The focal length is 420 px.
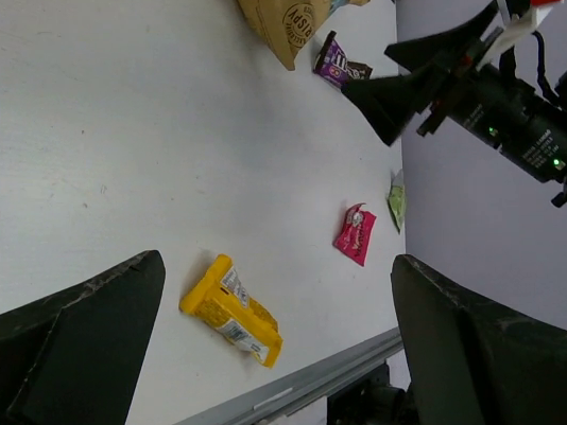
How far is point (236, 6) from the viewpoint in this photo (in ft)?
1.51

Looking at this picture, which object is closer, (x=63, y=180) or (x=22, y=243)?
(x=22, y=243)

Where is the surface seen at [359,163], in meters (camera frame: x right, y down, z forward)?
(0.126, -0.081, 0.689)

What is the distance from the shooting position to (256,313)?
421 mm

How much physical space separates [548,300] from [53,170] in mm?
803

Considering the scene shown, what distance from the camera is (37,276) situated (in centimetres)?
28.3

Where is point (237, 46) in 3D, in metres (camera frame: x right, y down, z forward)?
(-0.051, -0.184, 0.460)

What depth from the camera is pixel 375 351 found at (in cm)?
70.6

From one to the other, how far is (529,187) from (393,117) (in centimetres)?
52.6

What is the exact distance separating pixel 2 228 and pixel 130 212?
0.09 m

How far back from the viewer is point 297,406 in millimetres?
512

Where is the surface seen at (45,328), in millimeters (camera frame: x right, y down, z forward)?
(-47, 23, 81)

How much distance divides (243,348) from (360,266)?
0.30 metres

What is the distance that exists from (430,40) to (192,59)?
238 mm

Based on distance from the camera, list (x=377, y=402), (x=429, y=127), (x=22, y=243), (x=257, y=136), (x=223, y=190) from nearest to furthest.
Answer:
(x=22, y=243) < (x=429, y=127) < (x=223, y=190) < (x=257, y=136) < (x=377, y=402)

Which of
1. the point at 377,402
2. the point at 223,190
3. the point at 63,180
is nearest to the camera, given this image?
the point at 63,180

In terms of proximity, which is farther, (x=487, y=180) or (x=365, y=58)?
(x=487, y=180)

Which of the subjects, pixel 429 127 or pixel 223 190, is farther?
pixel 223 190

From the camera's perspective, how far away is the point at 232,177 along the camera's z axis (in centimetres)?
44.2

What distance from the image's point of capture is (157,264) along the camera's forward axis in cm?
14.8

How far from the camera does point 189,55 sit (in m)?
0.40

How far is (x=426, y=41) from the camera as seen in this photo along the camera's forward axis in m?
0.42

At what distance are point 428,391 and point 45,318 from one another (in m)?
0.09
